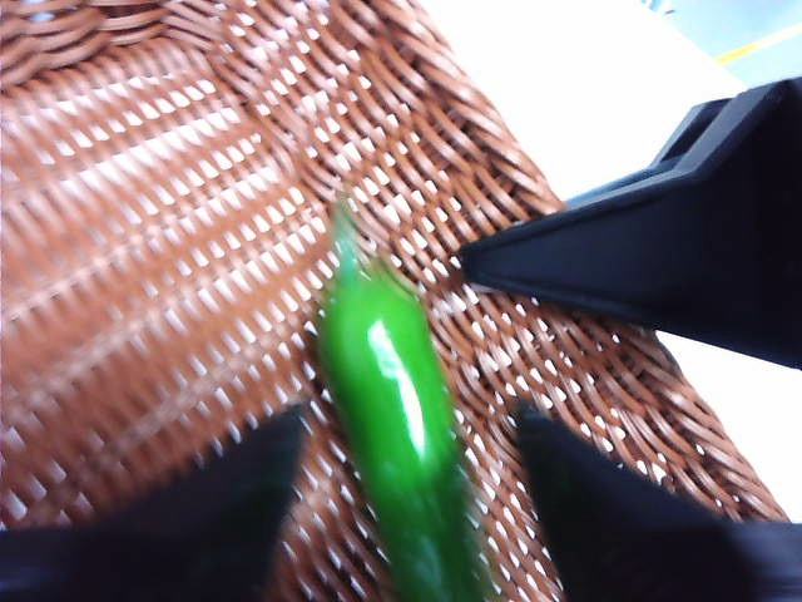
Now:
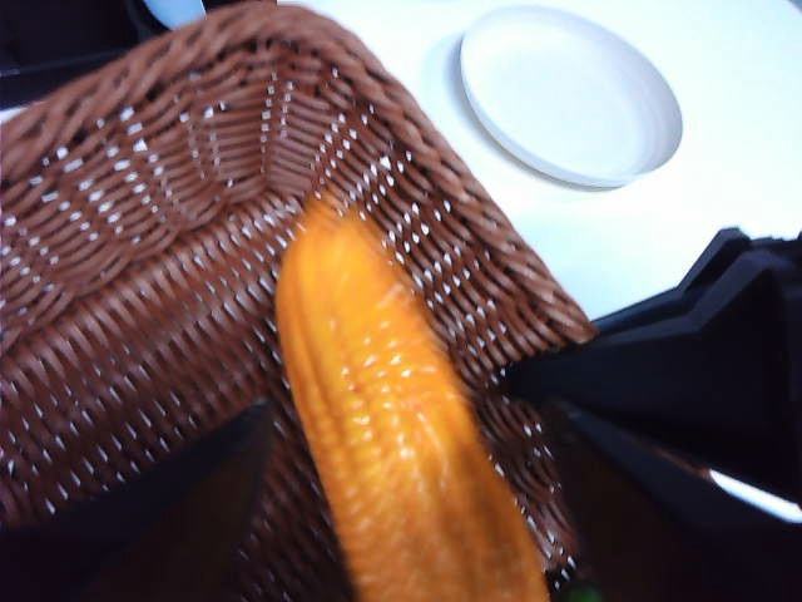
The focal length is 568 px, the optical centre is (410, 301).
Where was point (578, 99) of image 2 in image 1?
hidden
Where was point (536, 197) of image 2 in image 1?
hidden
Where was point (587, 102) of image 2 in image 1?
hidden
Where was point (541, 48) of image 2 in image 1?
hidden
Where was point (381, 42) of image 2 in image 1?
hidden
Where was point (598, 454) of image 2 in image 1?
on the gripper
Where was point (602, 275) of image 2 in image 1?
hidden
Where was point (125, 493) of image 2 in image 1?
on the gripper
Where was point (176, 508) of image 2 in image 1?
on the gripper
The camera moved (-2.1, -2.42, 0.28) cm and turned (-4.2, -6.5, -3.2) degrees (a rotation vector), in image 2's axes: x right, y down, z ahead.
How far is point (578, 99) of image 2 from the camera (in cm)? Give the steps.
Same point in image 1: hidden, so can't triangulate
Estimated depth ≈ 48.2 cm
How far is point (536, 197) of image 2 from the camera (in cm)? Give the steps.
Same point in image 1: hidden, so can't triangulate
Estimated depth ≈ 42.8 cm
